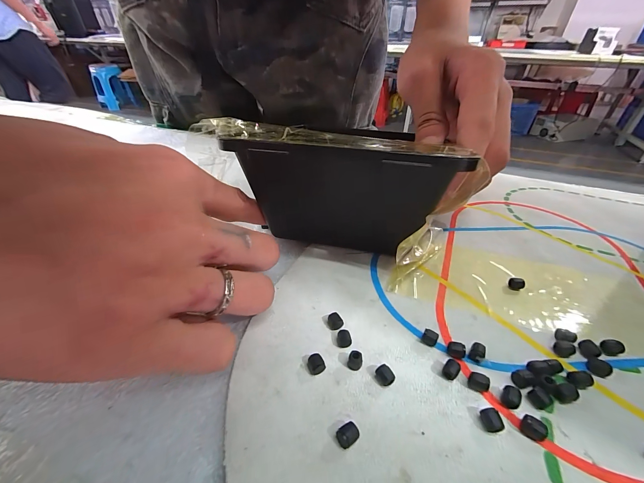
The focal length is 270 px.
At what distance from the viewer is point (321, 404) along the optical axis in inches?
3.72

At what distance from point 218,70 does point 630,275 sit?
0.43 meters

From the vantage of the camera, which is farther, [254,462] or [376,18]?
[376,18]

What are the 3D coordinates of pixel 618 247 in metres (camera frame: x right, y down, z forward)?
(0.193, 0.004, 0.177)

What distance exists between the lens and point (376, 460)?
0.08 m

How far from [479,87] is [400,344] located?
14.2 centimetres

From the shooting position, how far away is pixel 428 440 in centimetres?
8.6

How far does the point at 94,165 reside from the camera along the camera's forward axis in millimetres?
83

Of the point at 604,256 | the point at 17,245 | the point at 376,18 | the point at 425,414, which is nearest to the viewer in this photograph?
the point at 17,245

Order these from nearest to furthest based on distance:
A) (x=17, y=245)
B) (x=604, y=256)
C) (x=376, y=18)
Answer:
(x=17, y=245)
(x=604, y=256)
(x=376, y=18)

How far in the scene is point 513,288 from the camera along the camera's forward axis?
0.14 m

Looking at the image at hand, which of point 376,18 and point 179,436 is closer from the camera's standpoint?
point 179,436

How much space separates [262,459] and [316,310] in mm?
58

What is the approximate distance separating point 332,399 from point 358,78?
397mm

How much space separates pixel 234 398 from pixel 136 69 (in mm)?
466

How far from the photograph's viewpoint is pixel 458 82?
16.5cm

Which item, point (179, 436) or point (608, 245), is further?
point (608, 245)

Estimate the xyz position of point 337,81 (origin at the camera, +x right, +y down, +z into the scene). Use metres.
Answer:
(0.020, -0.217, 0.370)

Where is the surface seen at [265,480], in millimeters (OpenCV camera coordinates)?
(-16, 68, 77)

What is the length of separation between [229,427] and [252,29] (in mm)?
401

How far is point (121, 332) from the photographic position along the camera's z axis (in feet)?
0.26

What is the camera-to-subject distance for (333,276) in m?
0.15

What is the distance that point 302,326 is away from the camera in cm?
12.0
